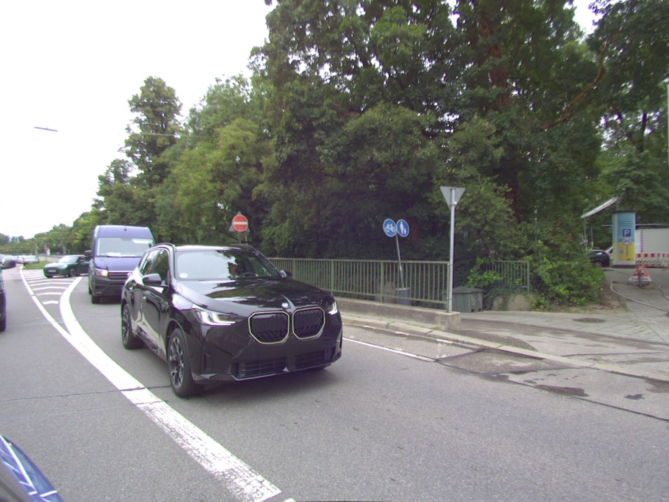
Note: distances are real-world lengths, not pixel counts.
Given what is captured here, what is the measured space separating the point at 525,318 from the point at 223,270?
8.60 metres

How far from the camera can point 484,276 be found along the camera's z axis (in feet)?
46.4

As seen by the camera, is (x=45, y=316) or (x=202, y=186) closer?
(x=45, y=316)

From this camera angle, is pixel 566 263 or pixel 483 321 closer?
pixel 483 321

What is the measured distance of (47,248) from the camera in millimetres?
74222

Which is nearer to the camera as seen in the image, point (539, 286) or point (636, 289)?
point (539, 286)

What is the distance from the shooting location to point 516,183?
17.6 metres

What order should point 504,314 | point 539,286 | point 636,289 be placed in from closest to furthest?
point 504,314 < point 539,286 < point 636,289

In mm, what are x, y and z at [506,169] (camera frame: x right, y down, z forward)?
(6928, -3186, 16616)

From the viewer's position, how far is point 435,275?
1625cm

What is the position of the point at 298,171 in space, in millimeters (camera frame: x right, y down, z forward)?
(-1448, -3150, 17091)

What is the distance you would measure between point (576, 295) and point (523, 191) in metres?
5.73

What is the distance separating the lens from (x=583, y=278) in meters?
14.2

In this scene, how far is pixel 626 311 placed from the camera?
12193 mm

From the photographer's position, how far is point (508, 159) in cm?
1443

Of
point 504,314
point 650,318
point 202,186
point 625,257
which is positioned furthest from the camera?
point 625,257

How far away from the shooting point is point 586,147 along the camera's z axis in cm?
1485

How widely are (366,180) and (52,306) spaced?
11952 millimetres

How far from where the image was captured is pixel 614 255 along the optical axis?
29404 millimetres

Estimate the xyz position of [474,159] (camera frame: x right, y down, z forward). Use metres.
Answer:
(4.27, -2.72, 12.58)

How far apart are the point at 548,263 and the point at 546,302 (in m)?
1.46

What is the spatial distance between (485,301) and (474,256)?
165 cm

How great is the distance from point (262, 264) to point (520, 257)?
486 inches
